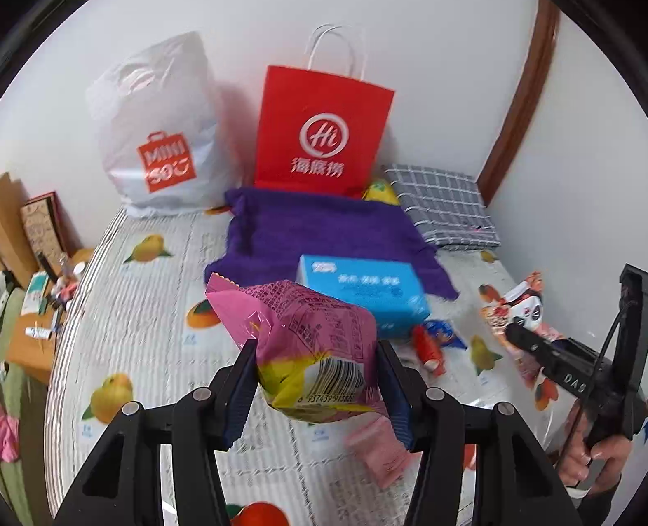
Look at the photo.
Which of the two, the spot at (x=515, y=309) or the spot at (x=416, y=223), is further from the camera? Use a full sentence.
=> Ranking the spot at (x=515, y=309) and the spot at (x=416, y=223) by depth, the farther comes out as the spot at (x=416, y=223).
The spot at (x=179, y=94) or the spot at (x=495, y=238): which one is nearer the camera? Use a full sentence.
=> In the depth comparison of the spot at (x=179, y=94) and the spot at (x=495, y=238), the closer one is the spot at (x=179, y=94).
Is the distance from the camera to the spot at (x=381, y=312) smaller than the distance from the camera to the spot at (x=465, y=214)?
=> Yes
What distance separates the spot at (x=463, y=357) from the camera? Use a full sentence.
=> The depth of the spot at (x=463, y=357) is 312 mm.
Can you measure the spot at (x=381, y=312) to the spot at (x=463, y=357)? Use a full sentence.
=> distance from the spot at (x=381, y=312) to the spot at (x=463, y=357) is roughly 167 mm
